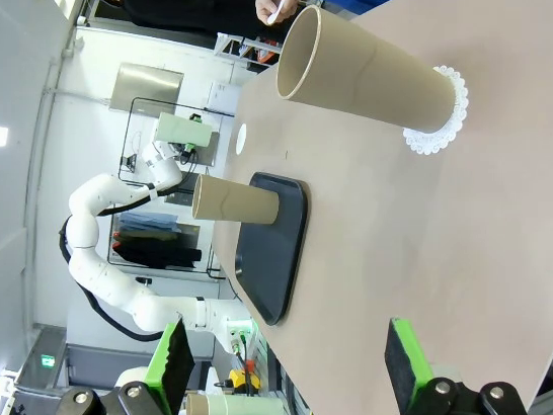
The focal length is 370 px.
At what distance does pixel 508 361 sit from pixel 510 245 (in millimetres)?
89

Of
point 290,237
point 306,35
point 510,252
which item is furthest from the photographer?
point 290,237

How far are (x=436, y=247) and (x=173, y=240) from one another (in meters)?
4.27

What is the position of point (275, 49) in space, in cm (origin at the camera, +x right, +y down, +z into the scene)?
(-1.0, -144.2, 313.4)

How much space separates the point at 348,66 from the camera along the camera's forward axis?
0.882 feet

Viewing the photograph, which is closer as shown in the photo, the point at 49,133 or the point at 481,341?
the point at 481,341

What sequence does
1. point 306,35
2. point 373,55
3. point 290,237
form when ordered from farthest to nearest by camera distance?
point 290,237
point 306,35
point 373,55

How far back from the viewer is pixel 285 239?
0.65 metres

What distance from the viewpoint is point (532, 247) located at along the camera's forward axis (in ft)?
0.73

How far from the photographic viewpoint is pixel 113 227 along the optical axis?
13.398ft

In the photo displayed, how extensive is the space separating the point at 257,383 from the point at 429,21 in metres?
1.05

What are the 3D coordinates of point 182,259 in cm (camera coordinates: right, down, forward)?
(-115.8, 63.6, 440.0)

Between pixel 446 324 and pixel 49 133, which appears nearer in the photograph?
pixel 446 324

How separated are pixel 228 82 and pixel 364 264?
433.5 centimetres

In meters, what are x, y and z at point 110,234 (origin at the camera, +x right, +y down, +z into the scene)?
(-1.979, 0.302, 4.080)

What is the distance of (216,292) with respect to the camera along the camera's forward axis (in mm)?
4620

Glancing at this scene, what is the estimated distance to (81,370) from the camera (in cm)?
422.0

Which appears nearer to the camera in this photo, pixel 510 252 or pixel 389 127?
pixel 510 252

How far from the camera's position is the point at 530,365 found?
7.88 inches

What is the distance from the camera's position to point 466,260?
11.12 inches

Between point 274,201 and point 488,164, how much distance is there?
47.4 centimetres

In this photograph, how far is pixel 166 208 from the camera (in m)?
4.26

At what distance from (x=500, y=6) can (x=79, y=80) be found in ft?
14.86
